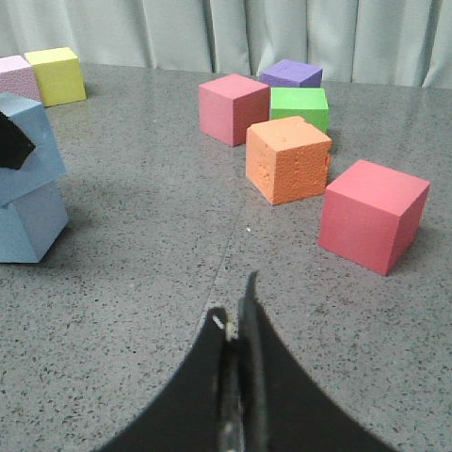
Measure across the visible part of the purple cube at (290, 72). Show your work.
Actual size: about 7.7 cm
Opposite edges: (261, 72), (321, 74)
Size in the image = sqrt((321 - 261)^2 + (74 - 72)^2) = 60 px
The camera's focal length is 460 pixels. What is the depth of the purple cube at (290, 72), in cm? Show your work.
Depth = focal length * actual size / size in the image = 460 * 7.7 / 60 = 59.0 cm
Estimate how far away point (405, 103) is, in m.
0.657
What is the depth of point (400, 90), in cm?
69.3
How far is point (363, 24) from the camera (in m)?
0.675
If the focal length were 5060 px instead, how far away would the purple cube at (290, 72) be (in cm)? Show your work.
Depth = focal length * actual size / size in the image = 5060 * 7.7 / 60 = 649.4 cm
